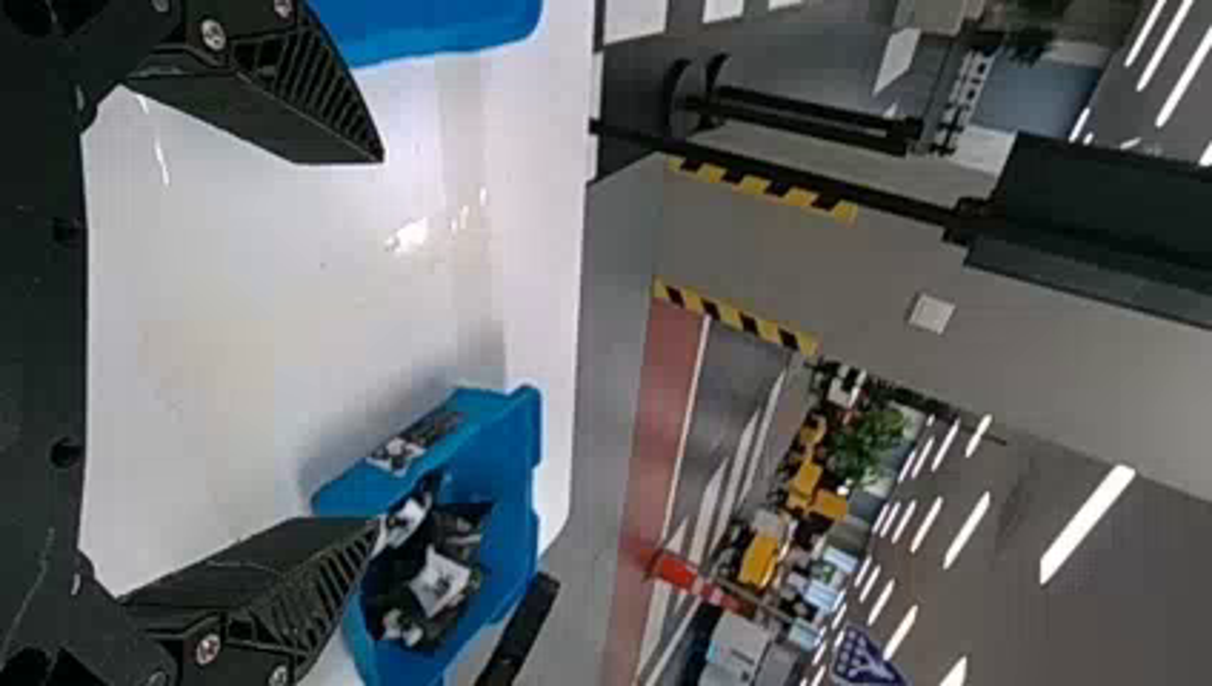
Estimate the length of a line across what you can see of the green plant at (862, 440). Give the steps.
Actual size ~ 69.1 cm
Edges: (845, 428), (882, 455)
Size in pixels = sqrt((882 - 845)**2 + (455 - 428)**2) = 46 px
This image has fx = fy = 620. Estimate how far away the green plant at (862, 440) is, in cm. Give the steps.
Distance = focal length * actual size / size in pixels = 620 * 69.1 / 46 = 931.3 cm
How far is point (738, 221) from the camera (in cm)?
257.4
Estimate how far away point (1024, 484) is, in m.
5.59
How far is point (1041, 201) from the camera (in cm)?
138.8
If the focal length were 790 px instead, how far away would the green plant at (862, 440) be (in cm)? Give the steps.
Distance = focal length * actual size / size in pixels = 790 * 69.1 / 46 = 1186.7 cm
